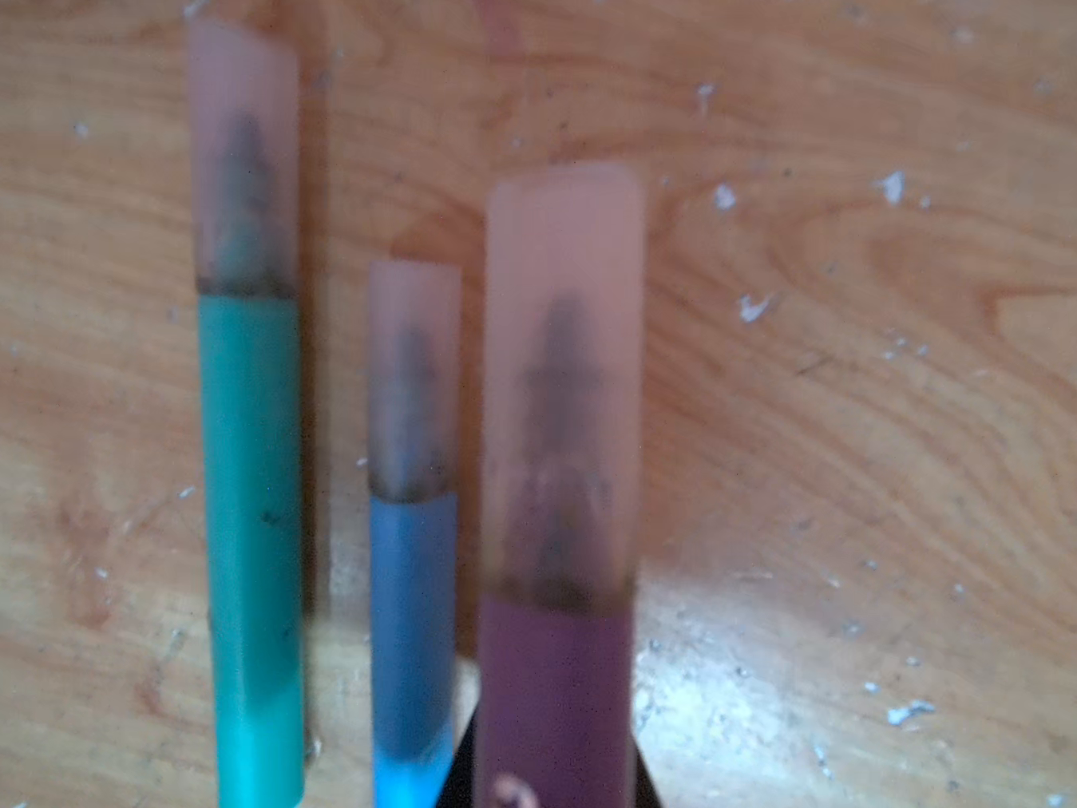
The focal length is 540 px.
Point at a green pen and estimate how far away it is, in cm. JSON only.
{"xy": [243, 71], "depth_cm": 8.3}
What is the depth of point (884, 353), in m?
0.093
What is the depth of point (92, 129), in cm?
9.1
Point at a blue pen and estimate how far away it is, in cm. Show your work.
Position in the image: (413, 504)
Endpoints: (371, 584), (454, 585)
Span in the image = √((454 − 371)² + (585 − 584)²) = 83 px
True span ≈ 1.4 cm
Distance = focal length × true span ÷ span in the image = 540 × 1.4 ÷ 83 = 9.1 cm
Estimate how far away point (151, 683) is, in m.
0.112
